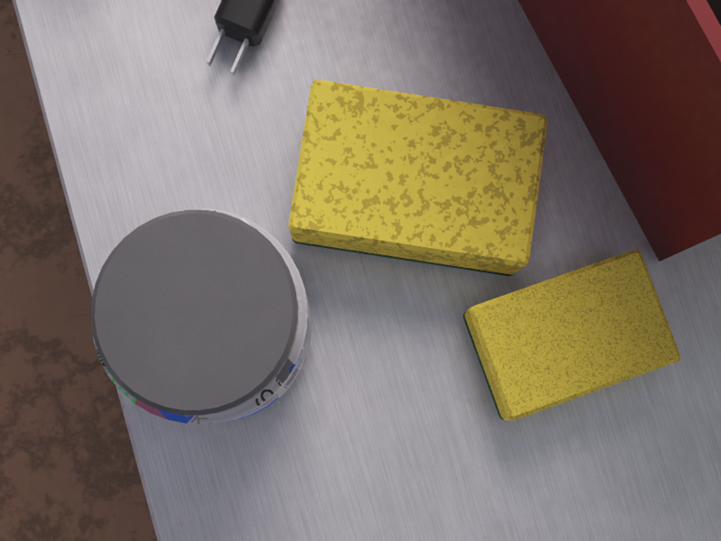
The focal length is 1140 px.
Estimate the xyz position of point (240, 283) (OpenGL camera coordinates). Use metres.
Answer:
(-0.048, -0.005, -0.458)

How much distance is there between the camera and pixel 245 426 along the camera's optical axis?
551mm

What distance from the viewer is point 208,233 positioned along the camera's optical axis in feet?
1.51

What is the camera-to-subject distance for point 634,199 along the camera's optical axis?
0.56 m

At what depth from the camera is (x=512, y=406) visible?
0.53m

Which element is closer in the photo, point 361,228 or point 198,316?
point 198,316

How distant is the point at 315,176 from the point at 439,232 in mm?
62

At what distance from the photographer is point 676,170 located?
0.49 m

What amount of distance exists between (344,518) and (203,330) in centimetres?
14.3

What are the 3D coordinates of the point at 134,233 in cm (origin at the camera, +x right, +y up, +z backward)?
(-9.1, 1.5, -45.9)

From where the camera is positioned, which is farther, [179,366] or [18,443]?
[18,443]

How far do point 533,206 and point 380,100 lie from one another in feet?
0.28

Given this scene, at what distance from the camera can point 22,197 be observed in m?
1.31

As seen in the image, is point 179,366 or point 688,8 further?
point 179,366

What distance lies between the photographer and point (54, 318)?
1298mm

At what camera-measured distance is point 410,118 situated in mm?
530

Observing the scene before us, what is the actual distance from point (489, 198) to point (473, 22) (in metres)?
0.11
